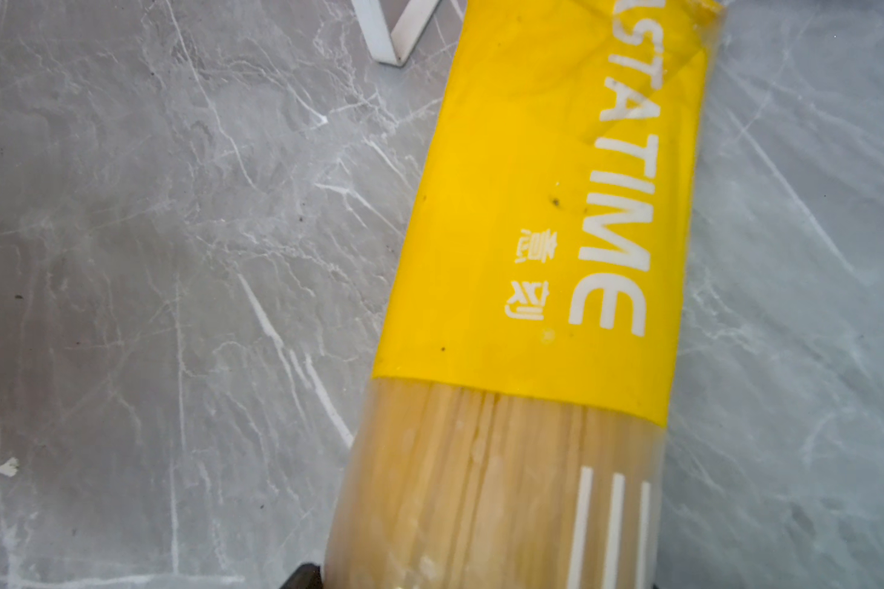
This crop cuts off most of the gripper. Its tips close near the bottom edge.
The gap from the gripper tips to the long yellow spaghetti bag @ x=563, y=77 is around 13.1 cm.
